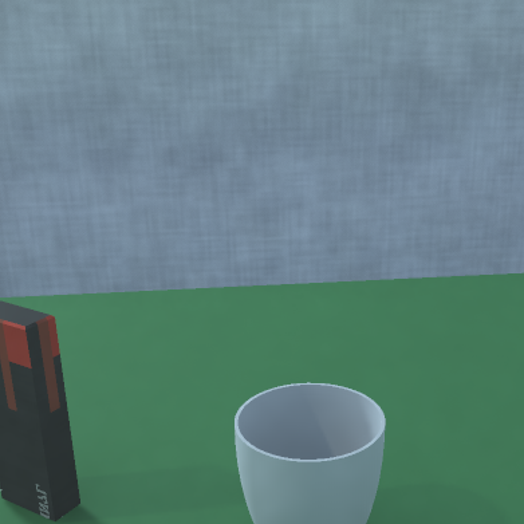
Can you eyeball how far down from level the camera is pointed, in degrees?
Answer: 20
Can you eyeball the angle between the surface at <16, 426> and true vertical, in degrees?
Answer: 0
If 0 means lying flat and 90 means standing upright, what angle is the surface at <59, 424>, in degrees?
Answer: 90
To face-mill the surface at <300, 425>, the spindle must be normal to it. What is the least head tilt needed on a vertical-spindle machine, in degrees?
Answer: 85
